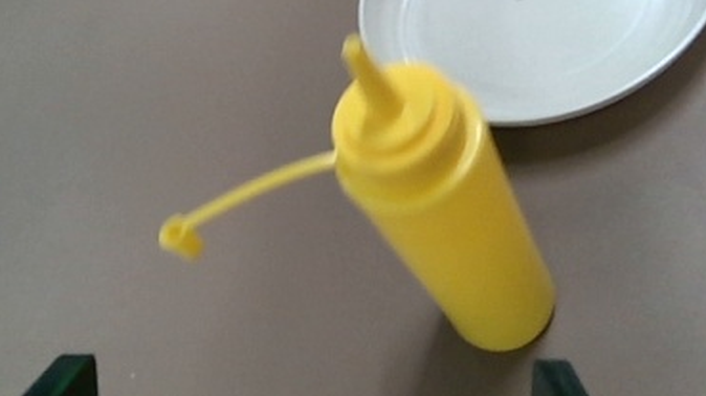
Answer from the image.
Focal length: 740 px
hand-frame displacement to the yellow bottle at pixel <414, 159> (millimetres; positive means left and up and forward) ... [-24, +40, +47]
